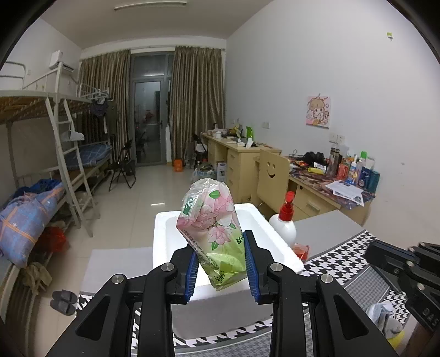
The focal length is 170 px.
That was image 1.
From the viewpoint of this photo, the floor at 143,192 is 240.8 centimeters away.
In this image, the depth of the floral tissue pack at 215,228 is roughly 10.1 centimeters.
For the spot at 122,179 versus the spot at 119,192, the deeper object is the spot at 122,179.
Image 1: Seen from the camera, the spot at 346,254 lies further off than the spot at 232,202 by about 27.6 centimeters.
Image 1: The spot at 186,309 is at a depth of 14.4 centimeters.
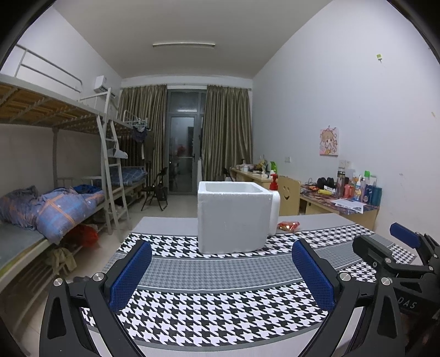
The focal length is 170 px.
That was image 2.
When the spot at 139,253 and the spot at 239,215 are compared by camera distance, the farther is the spot at 239,215.
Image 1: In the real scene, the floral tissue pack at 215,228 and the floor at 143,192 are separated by 259.5 centimeters, point to point.
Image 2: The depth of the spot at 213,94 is 363.3 centimeters.
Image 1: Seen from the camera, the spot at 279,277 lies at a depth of 7.0 centimeters.
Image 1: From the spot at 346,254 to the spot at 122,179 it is 331.9 centimeters.
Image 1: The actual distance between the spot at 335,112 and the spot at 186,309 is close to 162.8 centimeters.
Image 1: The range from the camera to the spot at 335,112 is 110.7 centimeters.
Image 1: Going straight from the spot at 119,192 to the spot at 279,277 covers 282.0 centimeters.
